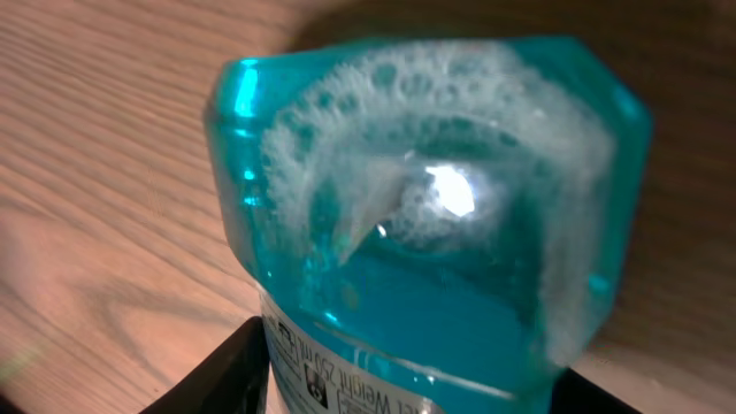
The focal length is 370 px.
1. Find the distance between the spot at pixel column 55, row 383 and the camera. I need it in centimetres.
It's roughly 21.5 centimetres from the lens.
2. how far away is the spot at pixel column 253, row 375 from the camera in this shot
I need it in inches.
It's 3.2 inches away.
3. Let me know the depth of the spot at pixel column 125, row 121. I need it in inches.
About 4.6 inches.
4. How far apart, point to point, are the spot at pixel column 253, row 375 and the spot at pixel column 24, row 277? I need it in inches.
It comes to 6.9 inches.
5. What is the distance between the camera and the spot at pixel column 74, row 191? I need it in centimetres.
Around 14.0 centimetres.
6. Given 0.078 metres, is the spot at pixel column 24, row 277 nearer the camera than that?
no
